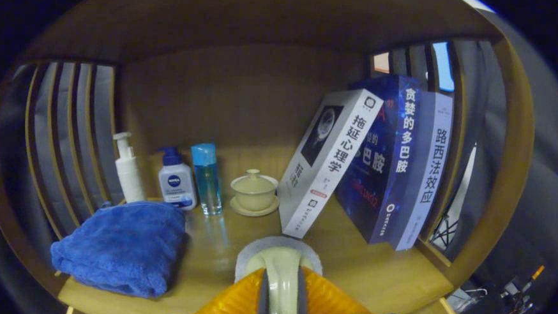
Input: The white pump bottle at column 128, row 170 is how far from the folded blue towel at column 122, row 246 in millimetres? No need to be exact.
Output: 195 millimeters
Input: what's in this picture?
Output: A fisheye view of a wooden shelf with a blue towel, a few toiletry bottles, a cream lidded cup on a saucer and three books with Chinese titles, with orange gripper fingers at the bottom edge.
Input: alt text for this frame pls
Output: Wrist-camera view of a wooden shelf holding a blue towel, bottles, a lidded cup and leaning books.
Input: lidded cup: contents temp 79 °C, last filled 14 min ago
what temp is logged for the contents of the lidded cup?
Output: The lidded cup's contents are logged at 79 °C.
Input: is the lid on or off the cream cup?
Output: on
